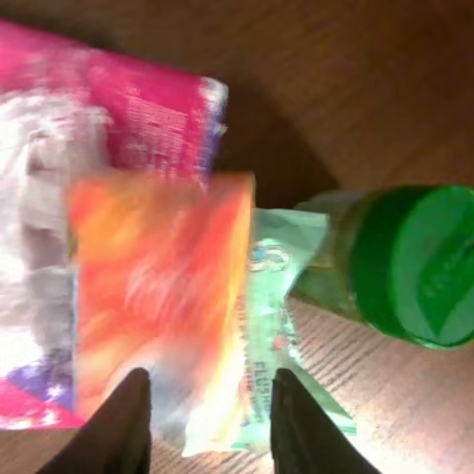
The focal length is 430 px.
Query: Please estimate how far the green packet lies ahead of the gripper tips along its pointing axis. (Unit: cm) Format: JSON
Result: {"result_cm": 9.3}
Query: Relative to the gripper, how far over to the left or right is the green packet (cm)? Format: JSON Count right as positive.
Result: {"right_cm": 3.5}
